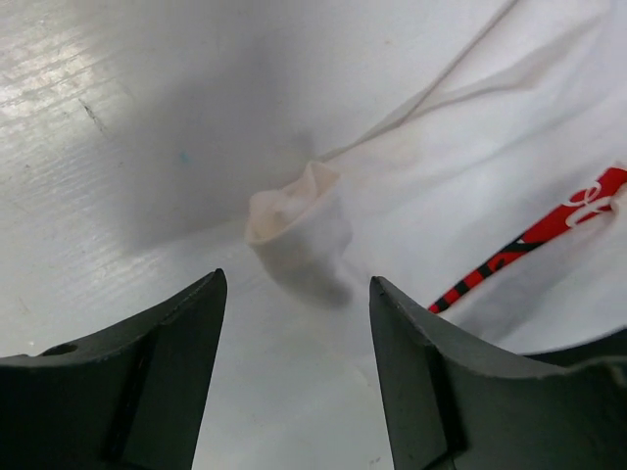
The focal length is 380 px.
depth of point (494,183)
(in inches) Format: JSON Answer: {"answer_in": 8.9}
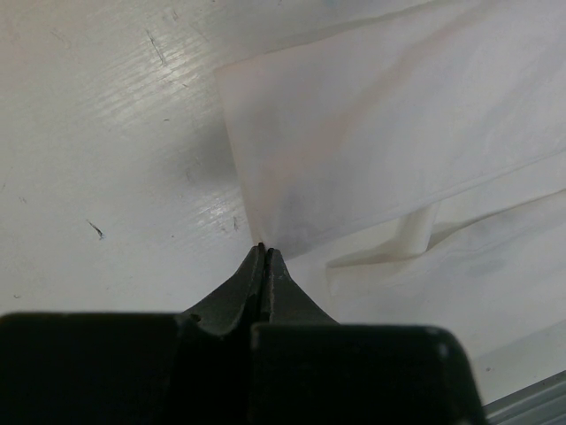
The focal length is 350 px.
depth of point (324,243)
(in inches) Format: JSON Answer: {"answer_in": 8.6}
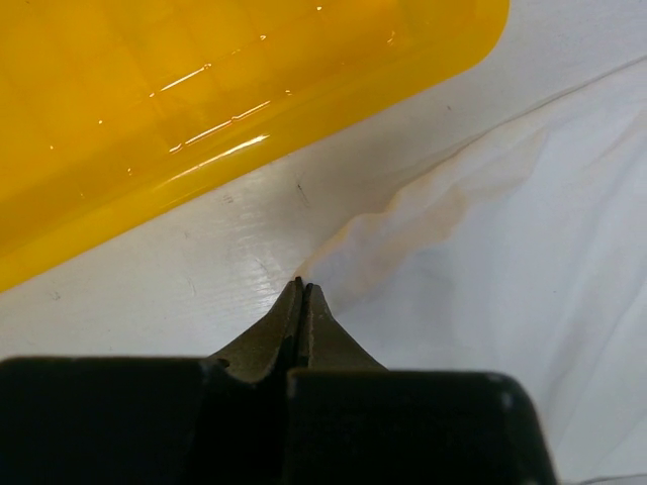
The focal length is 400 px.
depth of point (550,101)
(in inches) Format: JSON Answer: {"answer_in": 7.4}
